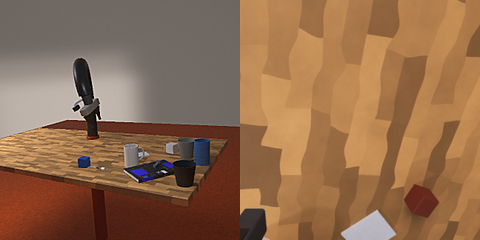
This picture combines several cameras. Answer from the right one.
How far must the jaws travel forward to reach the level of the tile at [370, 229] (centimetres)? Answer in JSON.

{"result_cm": 21.9}

